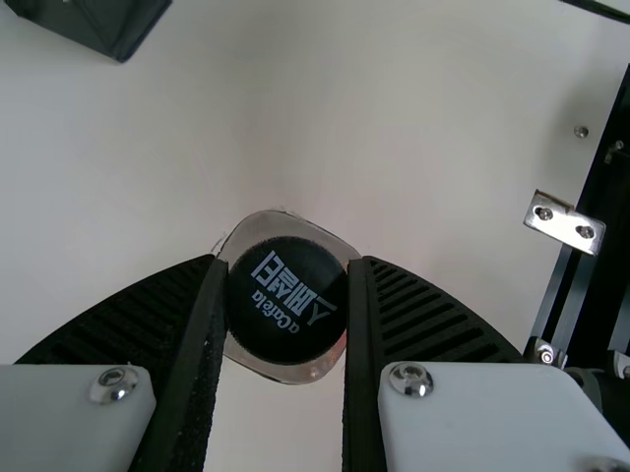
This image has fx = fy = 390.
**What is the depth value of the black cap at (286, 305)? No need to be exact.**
12 centimetres

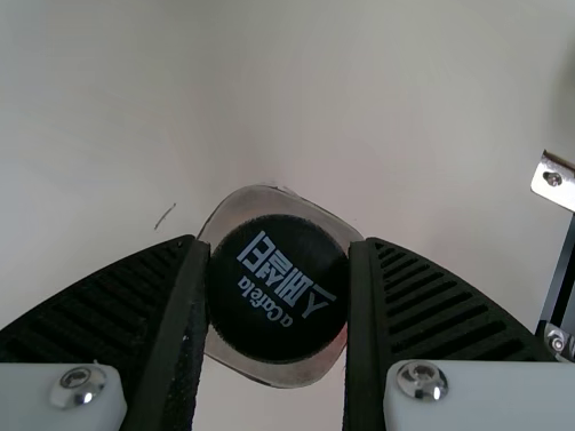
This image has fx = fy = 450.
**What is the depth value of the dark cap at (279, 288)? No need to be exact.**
12 centimetres

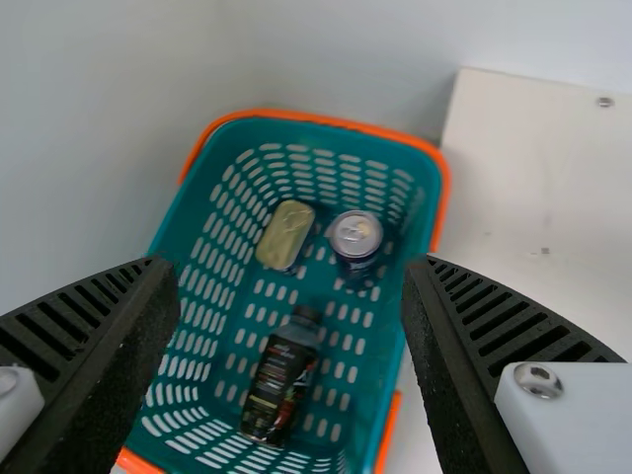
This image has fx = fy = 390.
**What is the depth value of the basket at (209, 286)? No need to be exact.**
48 centimetres

